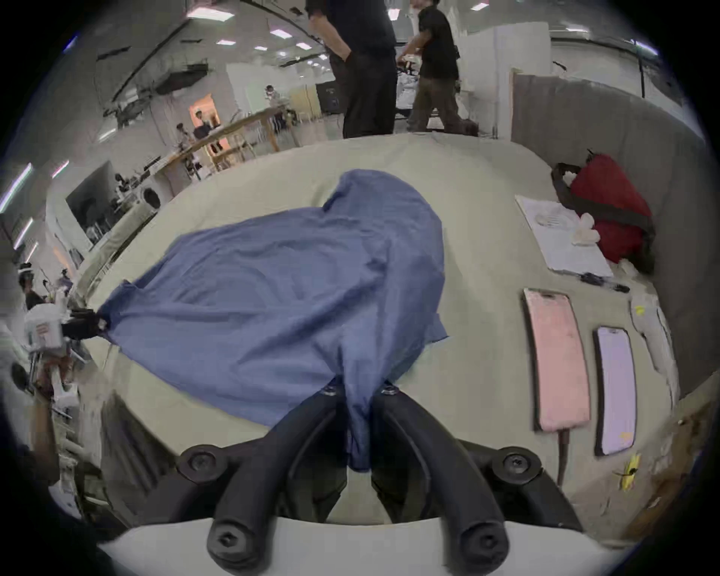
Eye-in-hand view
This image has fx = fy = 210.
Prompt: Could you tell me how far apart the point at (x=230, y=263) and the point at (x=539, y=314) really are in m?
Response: 0.412 metres

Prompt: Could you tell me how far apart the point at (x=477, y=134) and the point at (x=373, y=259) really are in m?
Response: 2.480 metres

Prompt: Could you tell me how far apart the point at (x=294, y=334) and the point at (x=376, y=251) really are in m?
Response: 0.134 metres

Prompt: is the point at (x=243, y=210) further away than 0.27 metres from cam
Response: Yep

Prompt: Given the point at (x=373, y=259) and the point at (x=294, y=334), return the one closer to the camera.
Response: The point at (x=294, y=334)

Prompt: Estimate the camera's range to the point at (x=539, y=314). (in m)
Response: 0.182 metres

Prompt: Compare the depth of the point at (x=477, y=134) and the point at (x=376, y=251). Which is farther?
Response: The point at (x=477, y=134)

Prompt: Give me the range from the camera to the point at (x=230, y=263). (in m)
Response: 0.281 metres

